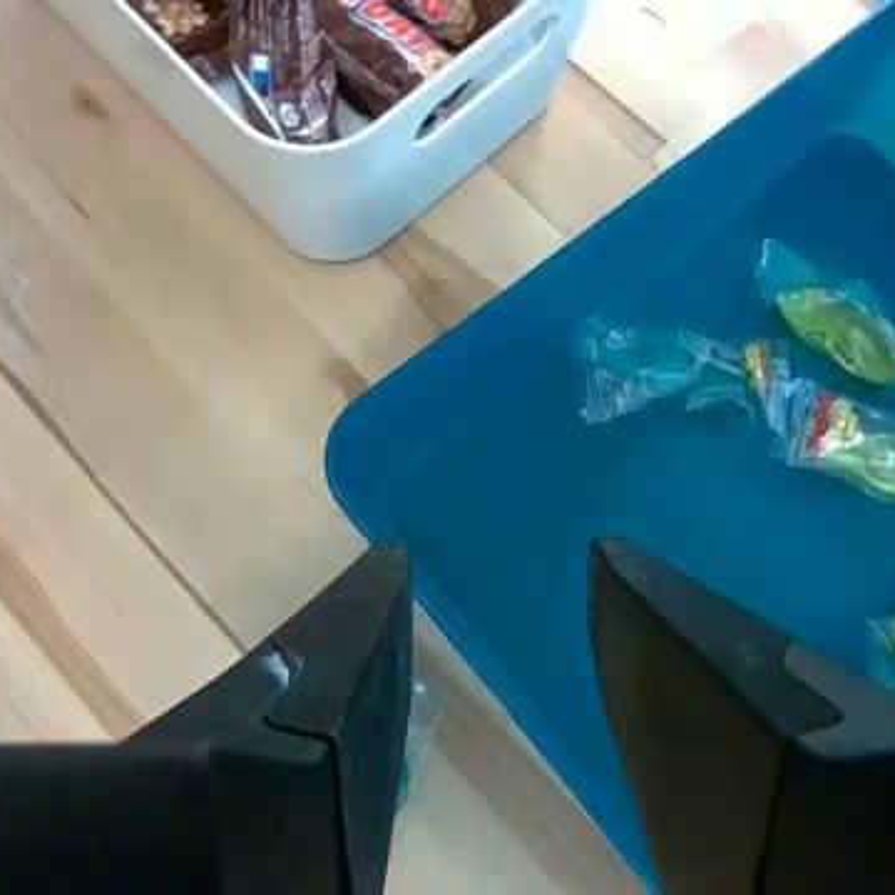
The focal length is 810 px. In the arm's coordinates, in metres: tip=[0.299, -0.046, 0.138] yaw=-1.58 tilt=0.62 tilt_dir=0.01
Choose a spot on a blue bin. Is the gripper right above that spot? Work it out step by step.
Blue bin: at (846, 573)
Where the gripper would land: (484, 623)
Offset right in the image ≈ 0.118 m
Offset up in the image ≈ 0.017 m
Image right, in the arm's axes = (cos(yaw), sin(yaw)) = (cos(-1.58), sin(-1.58)) = (-0.009, -1.000)
Image up, in the arm's axes = (-sin(yaw), cos(yaw)) = (1.000, -0.009)
Move = offset right * image right + offset up * image up = 0.118 * (-0.009, -1.000) + 0.017 * (1.000, -0.009) = (0.016, -0.118) m
Target = tip + move = (0.299, -0.046) + (0.016, -0.118) = (0.315, -0.164) m
Length of the move = sqrt(0.016^2 + (-0.118)^2) = 0.119 m
Lined up (within 0.02 m)? 0.119 >= 0.02, so no
